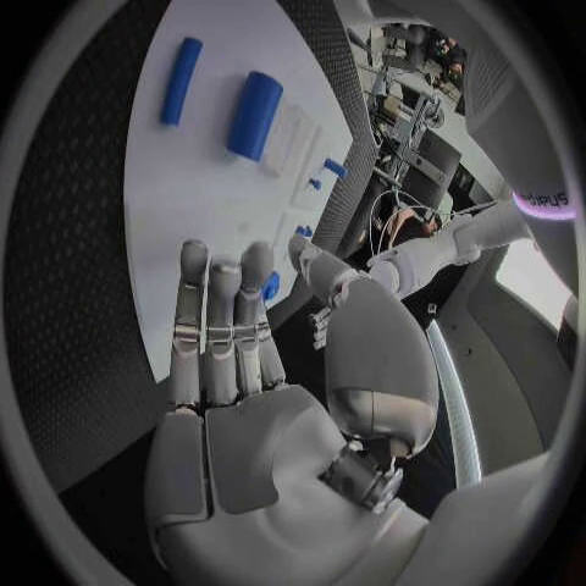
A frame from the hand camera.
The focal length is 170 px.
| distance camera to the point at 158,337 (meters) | 0.158 |
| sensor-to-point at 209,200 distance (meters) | 0.137 |
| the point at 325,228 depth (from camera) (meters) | 0.466 |
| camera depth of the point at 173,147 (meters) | 0.086 |
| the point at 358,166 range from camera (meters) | 0.418 |
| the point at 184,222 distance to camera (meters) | 0.126 |
